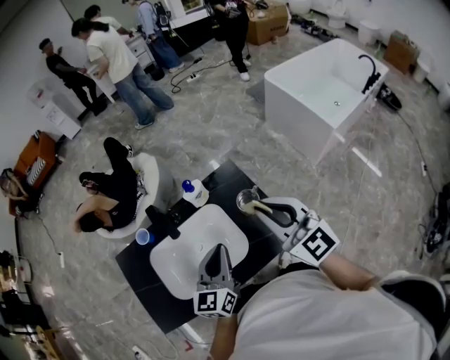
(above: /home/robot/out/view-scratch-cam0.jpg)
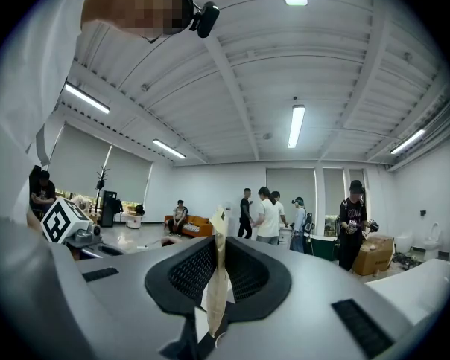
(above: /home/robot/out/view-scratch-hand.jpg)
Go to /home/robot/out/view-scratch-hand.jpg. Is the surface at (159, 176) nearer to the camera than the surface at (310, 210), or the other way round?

Measured from the camera, the closer of the surface at (310, 210) and the surface at (159, 176) is the surface at (310, 210).

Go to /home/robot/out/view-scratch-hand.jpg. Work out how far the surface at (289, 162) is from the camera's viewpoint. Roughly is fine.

The surface at (289, 162) is at a depth of 3.3 m.

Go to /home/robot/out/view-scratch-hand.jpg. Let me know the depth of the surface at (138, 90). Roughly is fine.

The z-distance from the camera to the surface at (138, 90) is 1.3 m.

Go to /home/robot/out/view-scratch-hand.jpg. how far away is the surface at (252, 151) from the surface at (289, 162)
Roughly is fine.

The distance separating the surface at (289, 162) and the surface at (252, 151) is roughly 1.2 m.

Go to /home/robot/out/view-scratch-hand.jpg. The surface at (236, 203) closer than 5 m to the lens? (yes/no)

Yes.

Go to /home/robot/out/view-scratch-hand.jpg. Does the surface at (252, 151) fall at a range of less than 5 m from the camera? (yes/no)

Yes.

